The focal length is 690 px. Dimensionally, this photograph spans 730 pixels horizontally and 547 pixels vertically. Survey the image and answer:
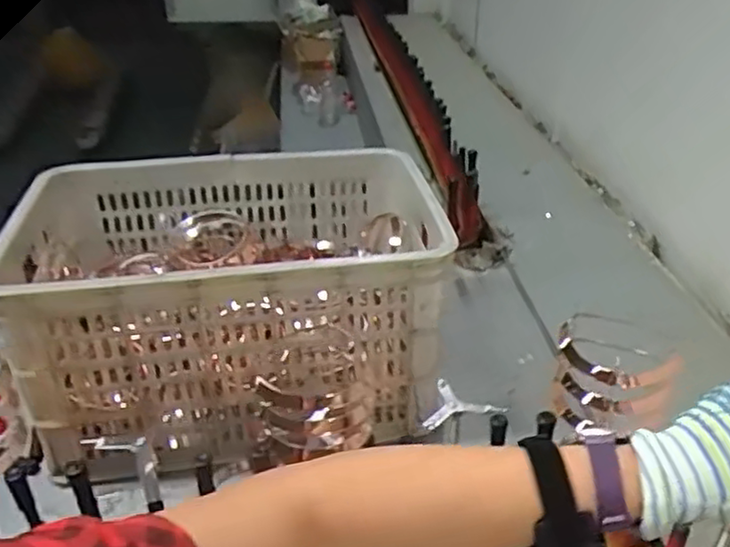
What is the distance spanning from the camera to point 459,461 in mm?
412

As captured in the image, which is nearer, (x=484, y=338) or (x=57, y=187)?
(x=57, y=187)

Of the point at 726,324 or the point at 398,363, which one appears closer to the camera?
the point at 398,363

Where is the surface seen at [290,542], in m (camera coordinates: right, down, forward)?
(-0.041, 0.147, 0.382)

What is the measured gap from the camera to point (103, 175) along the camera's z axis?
102.3 centimetres

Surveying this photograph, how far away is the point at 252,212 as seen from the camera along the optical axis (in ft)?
3.53

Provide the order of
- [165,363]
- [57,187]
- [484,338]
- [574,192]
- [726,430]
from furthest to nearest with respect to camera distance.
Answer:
[574,192] → [484,338] → [57,187] → [165,363] → [726,430]

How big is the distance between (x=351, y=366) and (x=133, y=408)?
264mm

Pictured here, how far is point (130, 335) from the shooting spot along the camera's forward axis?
0.80 m

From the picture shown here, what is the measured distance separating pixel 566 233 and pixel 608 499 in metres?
1.15

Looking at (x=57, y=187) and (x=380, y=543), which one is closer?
(x=380, y=543)

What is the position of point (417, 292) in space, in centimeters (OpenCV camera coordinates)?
(6.3, 2.3, 82.8)

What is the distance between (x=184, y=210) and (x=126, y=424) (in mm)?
339

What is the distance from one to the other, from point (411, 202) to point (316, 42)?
1848 millimetres

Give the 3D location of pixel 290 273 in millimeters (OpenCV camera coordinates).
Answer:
(-82, 0, 773)

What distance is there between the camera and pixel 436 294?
82.5cm

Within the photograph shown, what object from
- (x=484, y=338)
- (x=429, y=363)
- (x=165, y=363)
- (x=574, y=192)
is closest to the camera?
(x=165, y=363)

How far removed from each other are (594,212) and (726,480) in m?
1.26

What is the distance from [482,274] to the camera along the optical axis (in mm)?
1284

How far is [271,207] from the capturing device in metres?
1.08

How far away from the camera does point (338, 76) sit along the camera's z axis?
2760 mm

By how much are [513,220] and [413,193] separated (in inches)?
21.37

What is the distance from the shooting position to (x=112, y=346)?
0.80 metres
